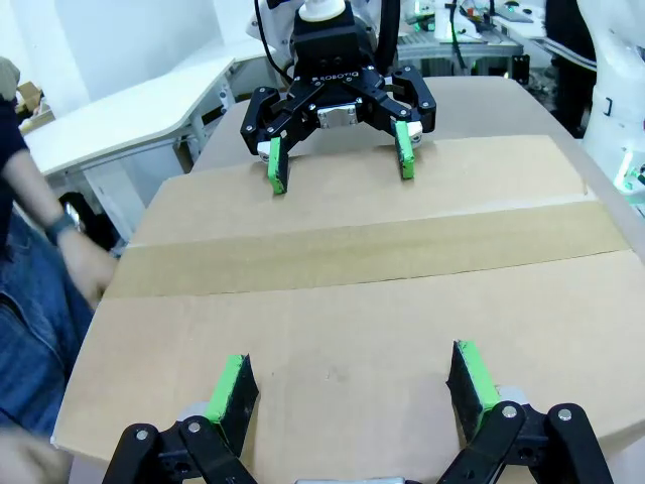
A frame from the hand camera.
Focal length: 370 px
Query: Could you estimate how far the spot at pixel (374, 326) is from the camera? Roughly is fine.
Result: 7 inches.
Query: Length of the straight line joining the spot at pixel (374, 326) and the cardboard at (353, 292)? Roughly is fine.
Result: 1 inch.
Query: Need depth of the spot at pixel (373, 308) from the camera. Roughly is fine.
Result: 7 inches.
Query: What's the z-distance of the cardboard at (353, 292) from the camera? Roughly is fine.
Result: 7 inches.
